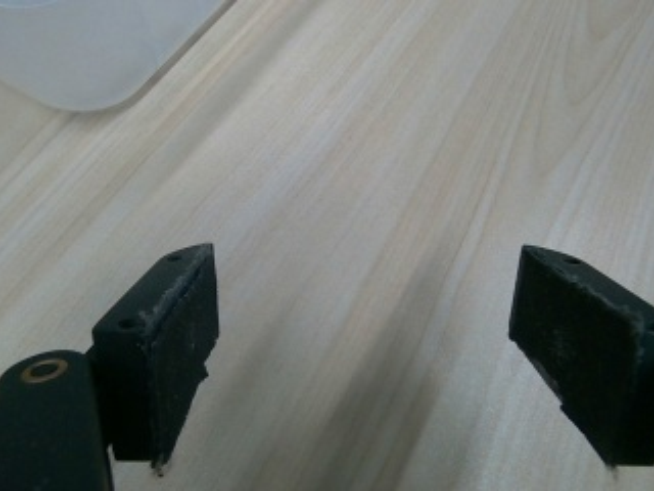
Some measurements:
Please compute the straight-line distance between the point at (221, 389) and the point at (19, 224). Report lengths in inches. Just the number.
3
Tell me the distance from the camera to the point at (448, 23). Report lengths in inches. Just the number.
7
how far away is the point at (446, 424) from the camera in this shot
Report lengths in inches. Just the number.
5
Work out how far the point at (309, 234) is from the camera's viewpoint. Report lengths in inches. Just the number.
6
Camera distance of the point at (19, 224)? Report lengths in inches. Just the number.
5
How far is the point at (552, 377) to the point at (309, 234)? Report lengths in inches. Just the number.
3
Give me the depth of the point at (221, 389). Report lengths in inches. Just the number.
5
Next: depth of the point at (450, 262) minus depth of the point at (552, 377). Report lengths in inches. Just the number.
2
